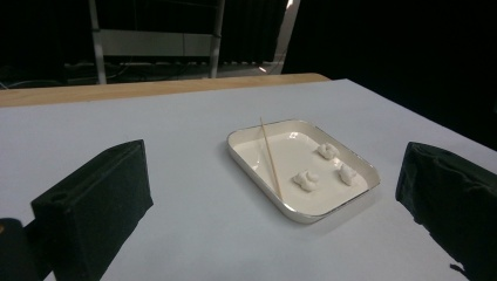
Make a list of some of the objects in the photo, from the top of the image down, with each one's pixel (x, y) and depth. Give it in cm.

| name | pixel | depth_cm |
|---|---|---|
| white enamel tray | [293, 144] | 35.4 |
| white cotton ball | [326, 150] | 34.7 |
| white cotton ball | [347, 173] | 30.8 |
| white cotton ball | [306, 180] | 28.6 |

